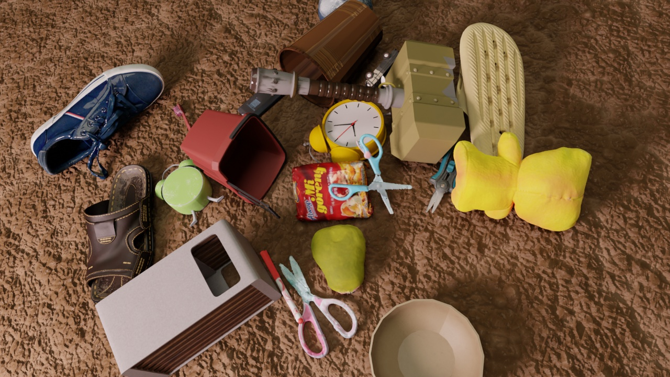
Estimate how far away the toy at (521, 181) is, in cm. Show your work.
Edges: (453, 156), (586, 185)
True size across the view ≈ 20.0 cm
Size in pixels = sqrt((586 - 453)^2 + (185 - 156)^2) = 136 px
Focal length ≈ 480 px
Depth = focal length * true size / size in pixels = 480 * 20.0 / 136 = 70.6 cm
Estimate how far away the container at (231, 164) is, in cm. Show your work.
Edges: (174, 107), (278, 217)
True size across the view ≈ 25.5 cm
Size in pixels = sqrt((278 - 174)^2 + (217 - 107)^2) = 151 px
Depth = focal length * true size / size in pixels = 480 * 25.5 / 151 = 81.1 cm
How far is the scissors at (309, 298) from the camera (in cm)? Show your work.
Edges: (290, 256), (347, 338)
True size across the view ≈ 15.8 cm
Size in pixels = sqrt((347 - 290)^2 + (338 - 256)^2) = 100 px
Depth = focal length * true size / size in pixels = 480 * 15.8 / 100 = 75.8 cm
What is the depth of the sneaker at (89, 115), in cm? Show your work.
Edges: (47, 172), (159, 72)
True size across the view ≈ 29.5 cm
Size in pixels = sqrt((159 - 47)^2 + (172 - 72)^2) = 150 px
Depth = focal length * true size / size in pixels = 480 * 29.5 / 150 = 94.4 cm
